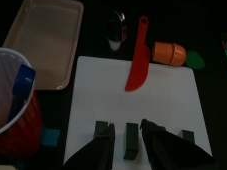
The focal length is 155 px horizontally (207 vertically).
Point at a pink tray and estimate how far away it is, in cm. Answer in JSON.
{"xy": [47, 35], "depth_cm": 34.2}
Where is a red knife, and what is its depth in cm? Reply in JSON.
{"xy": [137, 63], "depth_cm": 33.7}
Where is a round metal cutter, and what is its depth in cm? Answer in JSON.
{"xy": [117, 22], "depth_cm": 31.0}
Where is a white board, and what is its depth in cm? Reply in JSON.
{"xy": [167, 100], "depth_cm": 31.2}
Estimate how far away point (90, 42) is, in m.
0.348
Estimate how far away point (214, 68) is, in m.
0.362
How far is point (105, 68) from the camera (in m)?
0.324
